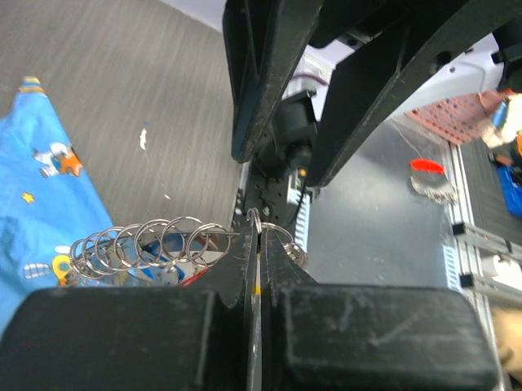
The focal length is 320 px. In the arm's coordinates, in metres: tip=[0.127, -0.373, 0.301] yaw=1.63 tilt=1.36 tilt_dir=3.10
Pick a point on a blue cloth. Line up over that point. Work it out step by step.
Blue cloth: at (51, 207)
Spot straight below the gripper: (155, 305)
Gap right in the picture ≈ -0.130 m
Gap up in the picture ≈ 0.093 m
Picture right, in the arm's axes = (cos(yaw), sin(yaw)) = (cos(1.63), sin(1.63)) = (-0.059, 0.998)
Picture up, in the arm's axes = (-sin(yaw), cos(yaw)) = (-0.998, -0.059)
Move = gap right × picture right + gap up × picture up = -0.130 × (-0.059, 0.998) + 0.093 × (-0.998, -0.059) = (-0.085, -0.135) m
Target = tip + move = (0.127, -0.373) + (-0.085, -0.135) = (0.042, -0.508) m
Length of the move = √((-0.085)² + (-0.135)²) = 0.160 m
Lined up before moving (within 0.02 m)? 0.160 ≥ 0.02, so no
